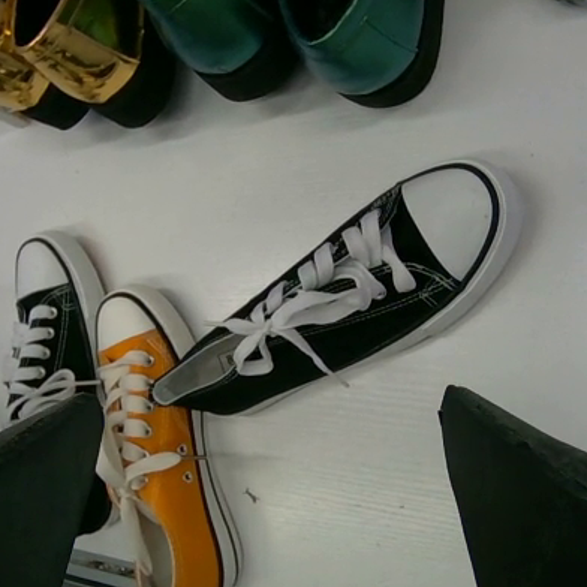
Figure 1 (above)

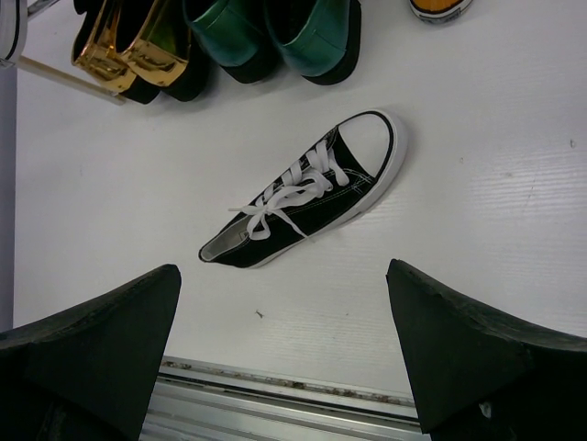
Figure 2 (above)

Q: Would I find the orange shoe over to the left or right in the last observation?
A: right
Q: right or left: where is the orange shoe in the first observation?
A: left
